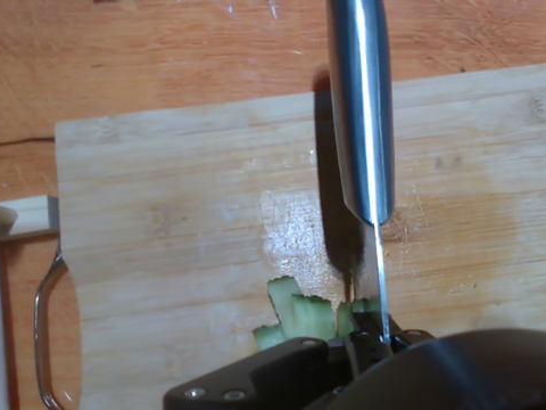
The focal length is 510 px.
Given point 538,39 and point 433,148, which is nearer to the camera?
point 433,148

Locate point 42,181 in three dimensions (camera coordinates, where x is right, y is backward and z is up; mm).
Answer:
(-136, -307, 14)

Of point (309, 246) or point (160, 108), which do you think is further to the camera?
point (160, 108)

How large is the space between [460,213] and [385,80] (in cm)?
12.8

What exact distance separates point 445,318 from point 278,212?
0.105m

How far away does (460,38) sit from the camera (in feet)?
1.035

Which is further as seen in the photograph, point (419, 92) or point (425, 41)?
point (425, 41)

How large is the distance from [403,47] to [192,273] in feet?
0.609

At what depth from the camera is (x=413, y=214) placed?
279 mm

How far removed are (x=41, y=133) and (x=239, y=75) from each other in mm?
123

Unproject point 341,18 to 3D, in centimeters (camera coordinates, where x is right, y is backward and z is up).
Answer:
(2.4, -17.9, 6.5)

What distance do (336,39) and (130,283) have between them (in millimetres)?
173

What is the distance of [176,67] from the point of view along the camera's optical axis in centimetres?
31.7

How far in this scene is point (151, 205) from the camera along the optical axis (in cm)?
28.7

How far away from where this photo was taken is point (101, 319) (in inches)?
10.92

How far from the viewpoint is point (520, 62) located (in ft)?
1.023

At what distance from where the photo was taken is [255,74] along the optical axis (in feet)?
1.034

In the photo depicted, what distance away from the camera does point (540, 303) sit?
0.885 feet

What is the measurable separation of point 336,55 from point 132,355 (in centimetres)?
18.8

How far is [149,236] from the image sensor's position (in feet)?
0.932

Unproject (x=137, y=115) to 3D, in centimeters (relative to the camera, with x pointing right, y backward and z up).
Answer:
(-7.7, -29.5, 5.1)
